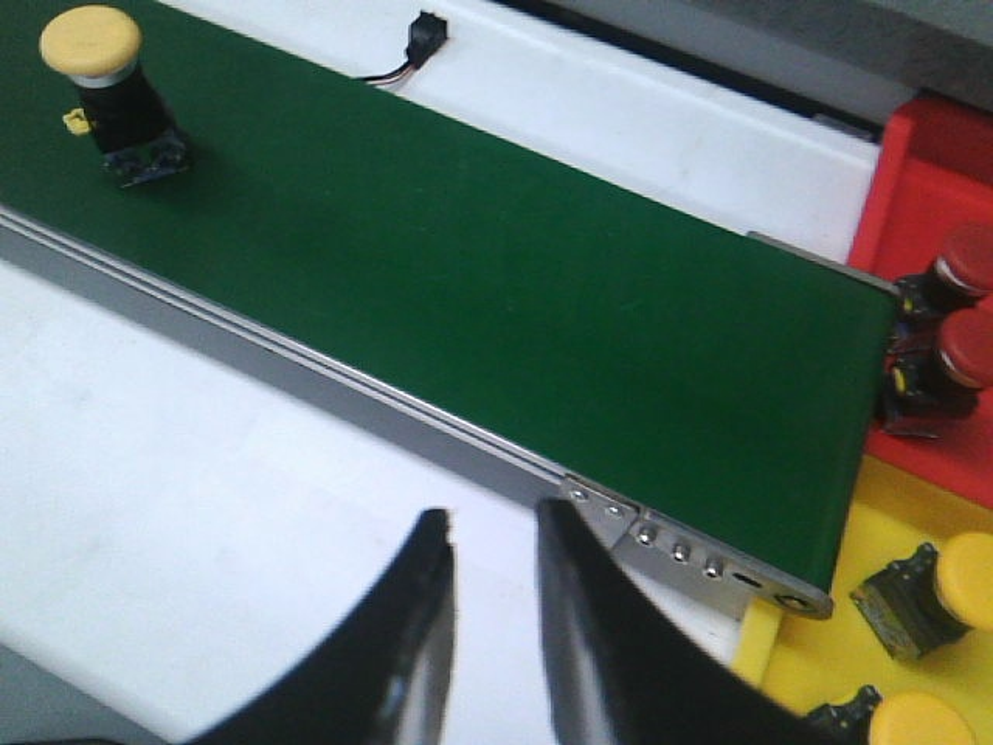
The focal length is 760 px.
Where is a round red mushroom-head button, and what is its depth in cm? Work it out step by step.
Pixel: (967, 329)
Edge pixels: (965, 309), (965, 384)
Size in pixels = 384 − 309 = 75 px
Actual size ≈ 3.4 cm
Distance = focal length × actual size / size in pixels = 760 × 3.4 / 75 = 34.5 cm
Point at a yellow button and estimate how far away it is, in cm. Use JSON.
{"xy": [90, 39], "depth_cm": 31.4}
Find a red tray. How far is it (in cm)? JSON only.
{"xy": [933, 182], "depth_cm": 48.3}
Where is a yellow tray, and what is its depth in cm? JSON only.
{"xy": [809, 663], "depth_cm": 34.5}
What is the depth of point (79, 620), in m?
0.34
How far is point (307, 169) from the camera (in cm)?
37.3
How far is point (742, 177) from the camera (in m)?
0.48
